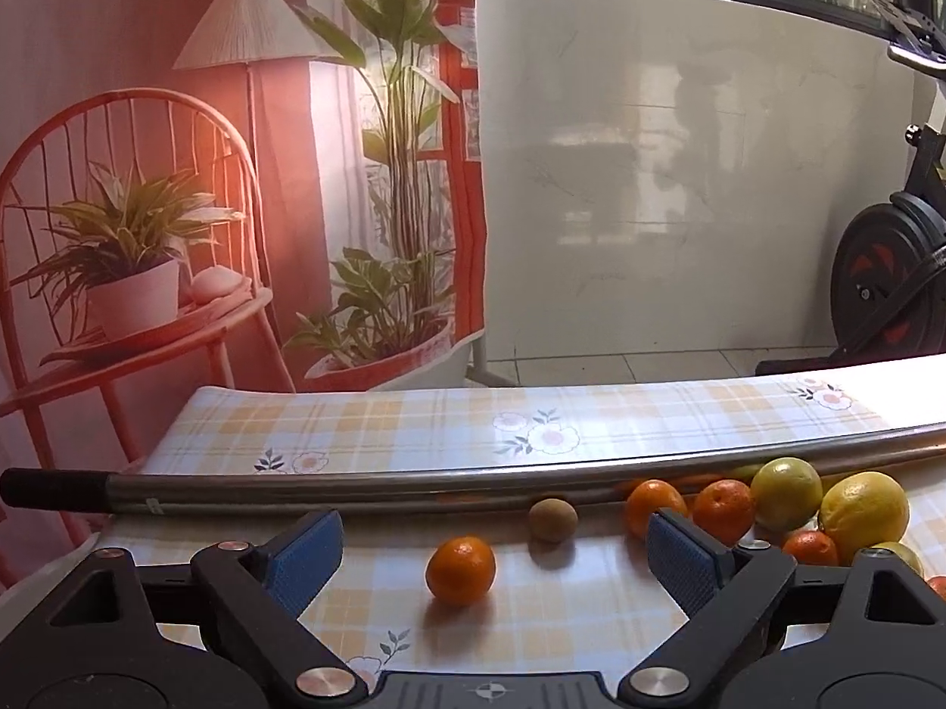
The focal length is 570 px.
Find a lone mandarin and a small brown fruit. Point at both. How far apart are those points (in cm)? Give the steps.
Lone mandarin: pixel (459, 570), depth ~ 28.1 cm
Small brown fruit: pixel (552, 519), depth ~ 32.6 cm
Offset across the image ~ 5.5 cm
Depth offset = 32.6 - 28.1 = 4.5 cm
Straight-line distance = sqrt(offset across the image**2 + depth offset**2) = sqrt(5.5**2 + 4.5**2) = 7.1 cm
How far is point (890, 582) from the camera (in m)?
0.075
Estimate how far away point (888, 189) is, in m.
1.296
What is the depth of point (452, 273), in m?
1.128
